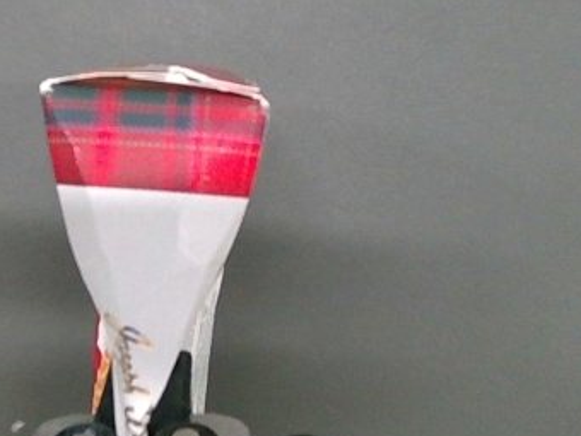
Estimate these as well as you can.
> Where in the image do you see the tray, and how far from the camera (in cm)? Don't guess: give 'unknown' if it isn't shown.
unknown
